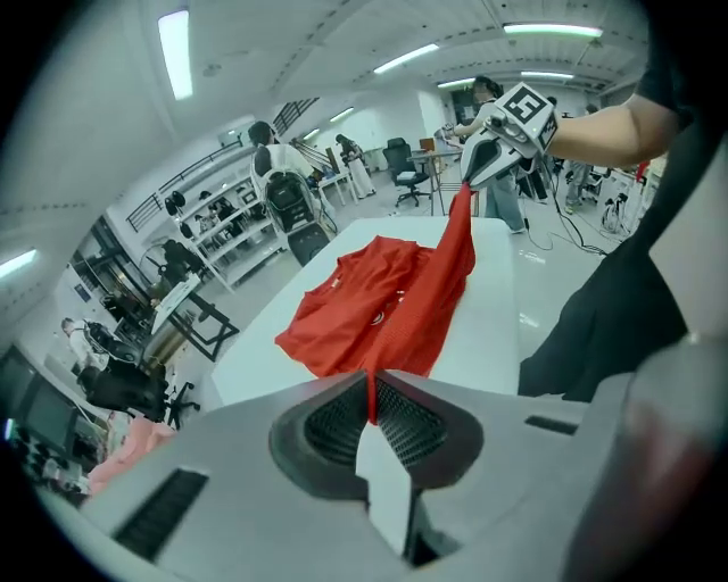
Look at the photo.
Could you estimate how far point (245, 275) is from the camera, in m? Answer in JSON.
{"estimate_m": 2.8}
Give the depth of point (295, 227) relative to the camera. Give it in m. Answer in JSON.
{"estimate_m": 1.2}
Which is more close to camera, point (249, 280) or point (323, 283)? Answer in JSON.
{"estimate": "point (323, 283)"}
What is the distance between the camera and point (348, 312), in m? Answer in JSON.
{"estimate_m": 0.3}
